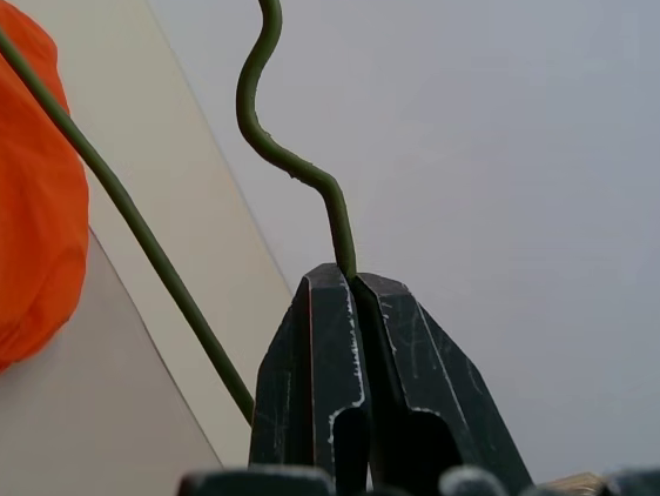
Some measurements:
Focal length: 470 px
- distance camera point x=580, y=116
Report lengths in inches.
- Close to 21.7 in.
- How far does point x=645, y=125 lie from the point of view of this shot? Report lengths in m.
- That's 0.544 m.
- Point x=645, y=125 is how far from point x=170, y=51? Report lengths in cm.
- Close to 57.3 cm.
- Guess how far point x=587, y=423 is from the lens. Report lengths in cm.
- Depth: 63.5 cm.
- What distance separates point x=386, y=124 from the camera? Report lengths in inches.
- 23.1 in or so.
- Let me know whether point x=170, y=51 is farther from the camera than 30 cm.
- yep
